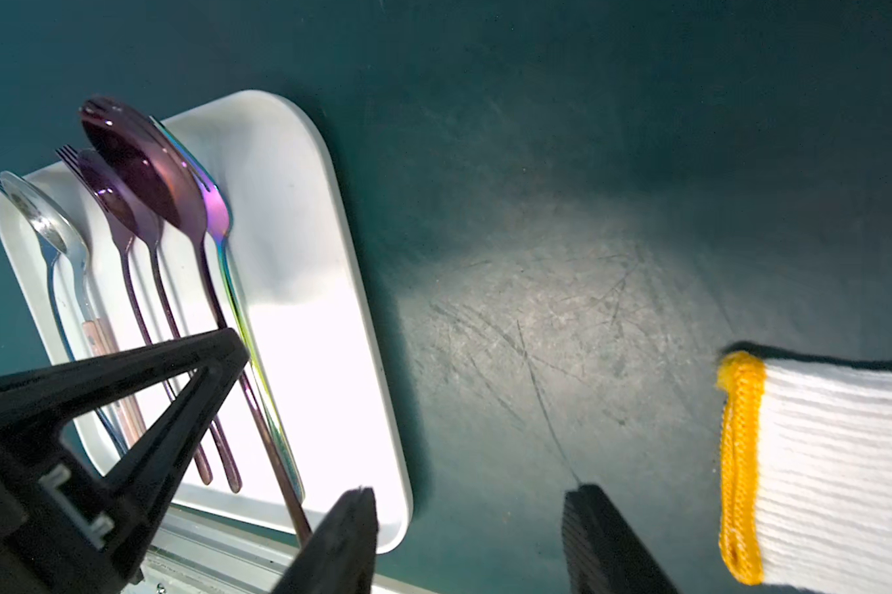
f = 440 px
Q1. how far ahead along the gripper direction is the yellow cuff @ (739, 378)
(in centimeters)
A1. 5.3

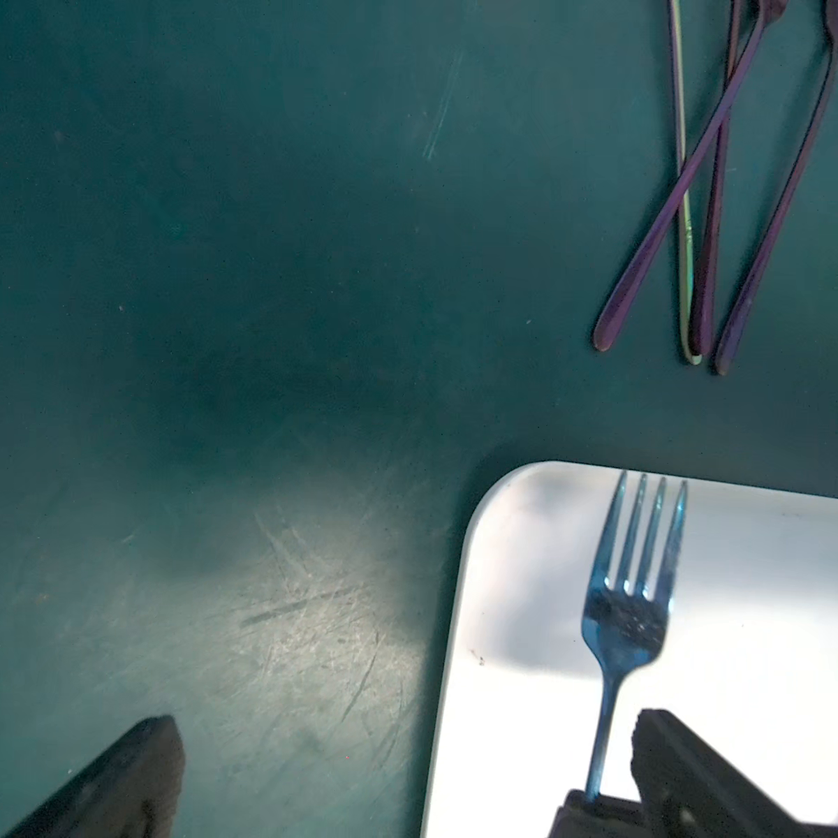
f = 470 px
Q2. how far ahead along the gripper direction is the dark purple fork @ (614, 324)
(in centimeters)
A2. 13.3

